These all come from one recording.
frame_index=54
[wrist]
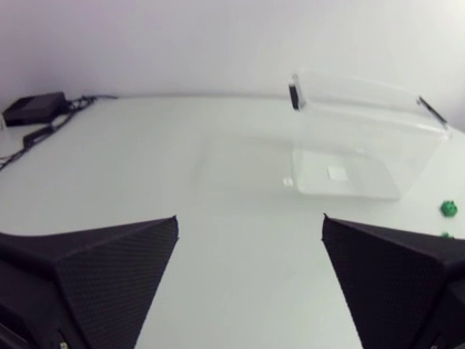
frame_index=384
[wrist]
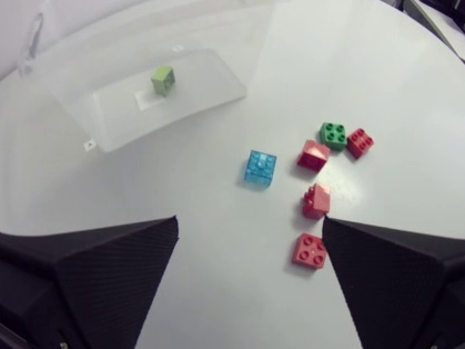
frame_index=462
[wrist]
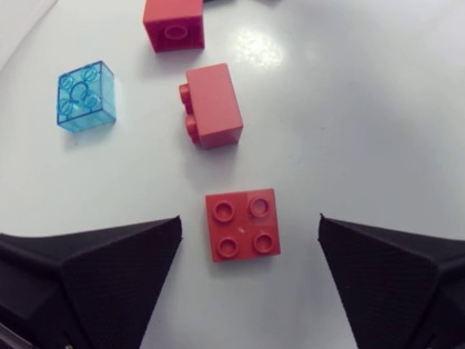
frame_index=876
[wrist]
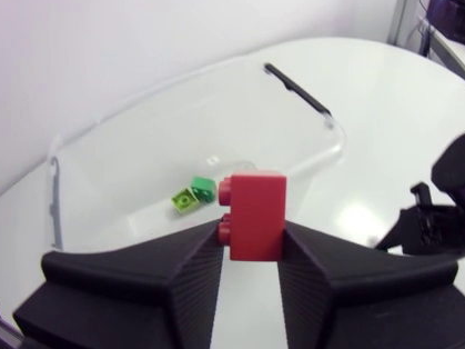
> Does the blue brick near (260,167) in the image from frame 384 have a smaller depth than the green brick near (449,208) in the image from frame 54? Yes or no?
yes
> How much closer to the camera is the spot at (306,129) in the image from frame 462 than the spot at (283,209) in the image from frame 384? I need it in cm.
14.8
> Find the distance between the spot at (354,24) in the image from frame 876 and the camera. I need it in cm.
81.2
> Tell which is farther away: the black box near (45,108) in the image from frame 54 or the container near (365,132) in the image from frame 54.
black box
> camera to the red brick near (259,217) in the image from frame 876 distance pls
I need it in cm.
9.0
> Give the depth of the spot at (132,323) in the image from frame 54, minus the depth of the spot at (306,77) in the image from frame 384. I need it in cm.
-31.9
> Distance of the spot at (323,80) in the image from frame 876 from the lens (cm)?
54.1
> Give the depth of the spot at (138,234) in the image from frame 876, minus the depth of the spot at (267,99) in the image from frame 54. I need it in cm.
-38.5
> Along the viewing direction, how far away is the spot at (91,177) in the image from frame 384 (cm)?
29.3
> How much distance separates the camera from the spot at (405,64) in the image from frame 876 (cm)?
57.3
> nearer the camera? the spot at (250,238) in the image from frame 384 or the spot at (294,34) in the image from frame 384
spot at (250,238) in the image from frame 384
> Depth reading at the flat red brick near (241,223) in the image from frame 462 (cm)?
11.2
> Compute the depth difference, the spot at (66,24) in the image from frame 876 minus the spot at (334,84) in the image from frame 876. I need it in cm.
-19.1
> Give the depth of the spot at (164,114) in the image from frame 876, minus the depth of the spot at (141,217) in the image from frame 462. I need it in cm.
16.9
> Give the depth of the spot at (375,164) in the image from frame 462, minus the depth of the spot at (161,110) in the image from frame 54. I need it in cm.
-53.5
